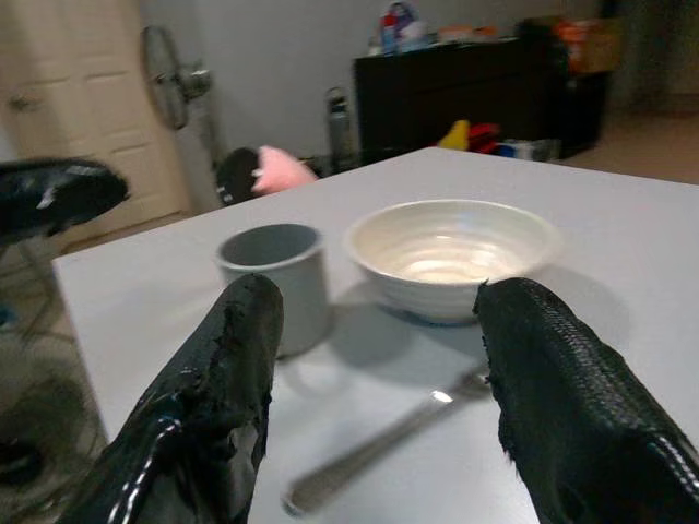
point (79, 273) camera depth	22 in.
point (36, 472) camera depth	33 in.
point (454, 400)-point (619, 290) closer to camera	Point (454, 400).
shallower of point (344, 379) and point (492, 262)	Point (344, 379).
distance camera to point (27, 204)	8 in.
